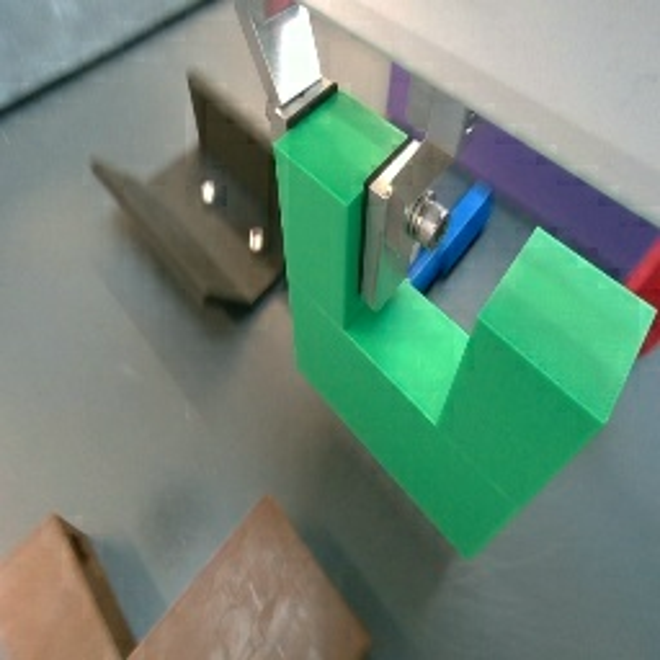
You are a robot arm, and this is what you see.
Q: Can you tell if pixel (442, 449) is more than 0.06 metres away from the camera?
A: Yep.
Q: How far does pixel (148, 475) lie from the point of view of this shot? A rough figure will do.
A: Maybe 21 centimetres.
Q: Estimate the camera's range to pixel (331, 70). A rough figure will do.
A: The depth is 37 centimetres.
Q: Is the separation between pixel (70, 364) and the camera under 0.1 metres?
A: Nope.
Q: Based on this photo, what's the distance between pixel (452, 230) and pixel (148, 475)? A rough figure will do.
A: approx 21 centimetres
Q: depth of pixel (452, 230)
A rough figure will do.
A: Its depth is about 25 centimetres.
